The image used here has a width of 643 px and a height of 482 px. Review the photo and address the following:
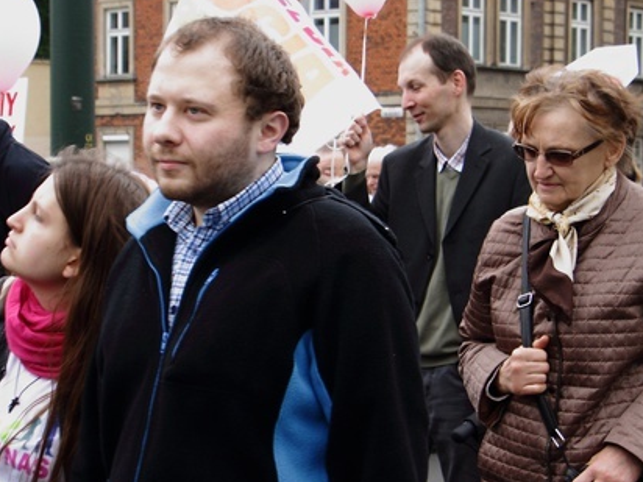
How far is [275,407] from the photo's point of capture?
2.52 metres

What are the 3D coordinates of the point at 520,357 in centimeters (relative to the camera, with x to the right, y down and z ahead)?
(50, 30, 343)

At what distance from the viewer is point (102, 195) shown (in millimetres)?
3167

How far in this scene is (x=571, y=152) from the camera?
3515mm

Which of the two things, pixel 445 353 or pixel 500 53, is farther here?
pixel 500 53

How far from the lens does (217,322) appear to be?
250 cm

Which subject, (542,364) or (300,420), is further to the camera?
(542,364)

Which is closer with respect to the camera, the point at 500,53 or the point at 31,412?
the point at 31,412

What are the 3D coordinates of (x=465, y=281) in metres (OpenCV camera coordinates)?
(0.56, 0.16, 5.28)

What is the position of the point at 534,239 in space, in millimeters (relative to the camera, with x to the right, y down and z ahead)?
(568, -4, 3614)

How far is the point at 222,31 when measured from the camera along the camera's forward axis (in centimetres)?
262

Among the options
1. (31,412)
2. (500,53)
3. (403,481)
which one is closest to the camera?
(403,481)

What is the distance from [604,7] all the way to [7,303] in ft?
125

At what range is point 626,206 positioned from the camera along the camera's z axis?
3503mm

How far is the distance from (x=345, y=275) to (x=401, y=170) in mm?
3058

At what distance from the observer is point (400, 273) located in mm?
2632

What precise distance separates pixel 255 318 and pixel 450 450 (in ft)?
8.22

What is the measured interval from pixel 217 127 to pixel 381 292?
1.45 ft

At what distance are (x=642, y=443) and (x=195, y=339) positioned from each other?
50.9 inches

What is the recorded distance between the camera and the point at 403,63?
5.57 m

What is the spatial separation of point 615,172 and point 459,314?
1772 mm

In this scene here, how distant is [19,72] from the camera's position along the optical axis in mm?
7244

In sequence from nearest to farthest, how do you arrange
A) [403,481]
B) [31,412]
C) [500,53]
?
[403,481]
[31,412]
[500,53]
